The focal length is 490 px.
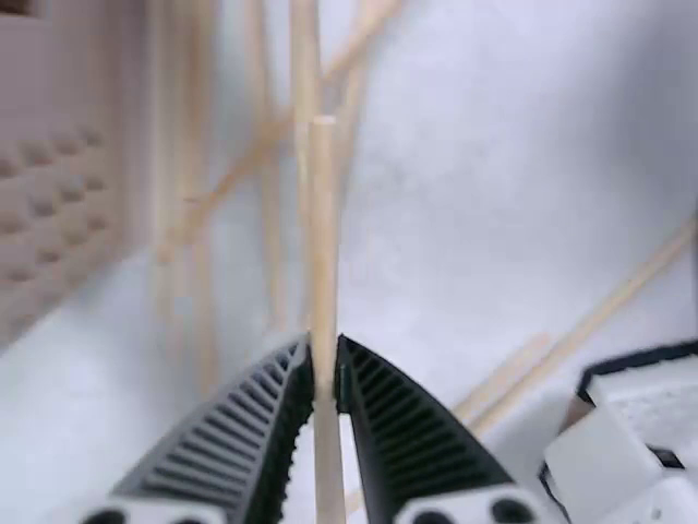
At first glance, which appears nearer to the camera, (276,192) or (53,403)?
(276,192)

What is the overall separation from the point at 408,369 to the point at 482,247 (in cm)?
7.2

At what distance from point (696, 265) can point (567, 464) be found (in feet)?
0.35

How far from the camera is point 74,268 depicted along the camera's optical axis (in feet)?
0.55

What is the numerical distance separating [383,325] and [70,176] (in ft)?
0.47

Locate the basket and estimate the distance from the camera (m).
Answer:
(49, 218), 0.146 m

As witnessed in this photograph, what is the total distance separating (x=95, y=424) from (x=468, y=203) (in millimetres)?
228

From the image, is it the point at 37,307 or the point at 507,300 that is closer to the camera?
the point at 37,307

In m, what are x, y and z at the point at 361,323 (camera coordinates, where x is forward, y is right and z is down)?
(0.235, 0.006, 0.029)

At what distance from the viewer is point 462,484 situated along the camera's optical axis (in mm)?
83

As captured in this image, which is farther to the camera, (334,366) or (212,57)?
(212,57)

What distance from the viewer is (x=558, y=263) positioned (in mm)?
219

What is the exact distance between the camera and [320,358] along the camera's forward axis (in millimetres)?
126

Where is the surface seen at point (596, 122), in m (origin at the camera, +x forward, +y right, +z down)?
(0.194, 0.097, -0.055)

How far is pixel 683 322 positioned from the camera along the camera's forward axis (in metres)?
0.23

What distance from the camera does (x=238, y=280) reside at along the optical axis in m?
0.23

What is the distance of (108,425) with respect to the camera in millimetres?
270

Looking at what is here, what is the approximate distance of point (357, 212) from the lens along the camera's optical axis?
0.699 feet
